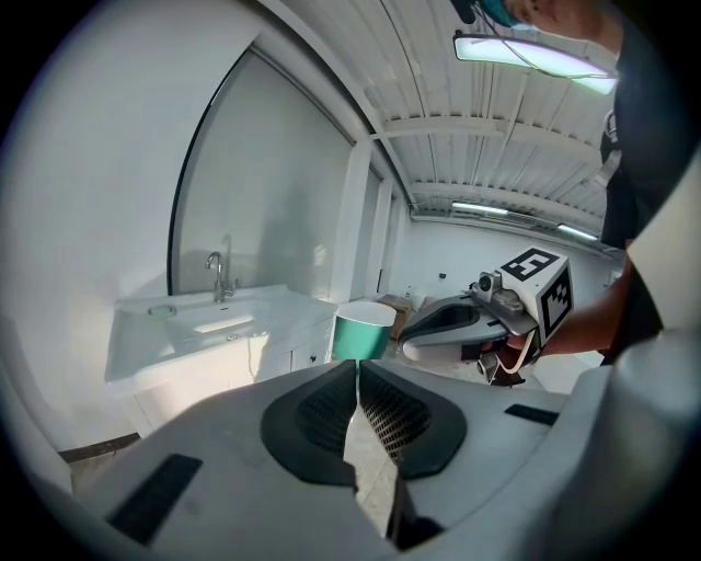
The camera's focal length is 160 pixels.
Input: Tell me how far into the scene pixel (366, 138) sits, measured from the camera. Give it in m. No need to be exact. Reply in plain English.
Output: 1.7 m from the camera.
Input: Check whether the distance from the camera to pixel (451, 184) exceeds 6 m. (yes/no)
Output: No.
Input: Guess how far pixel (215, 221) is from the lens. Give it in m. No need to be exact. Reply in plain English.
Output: Depth: 0.7 m.
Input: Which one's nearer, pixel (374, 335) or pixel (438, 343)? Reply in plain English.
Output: Pixel (438, 343).
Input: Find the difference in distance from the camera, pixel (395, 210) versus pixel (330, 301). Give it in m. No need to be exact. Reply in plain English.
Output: Roughly 1.4 m farther from the camera.
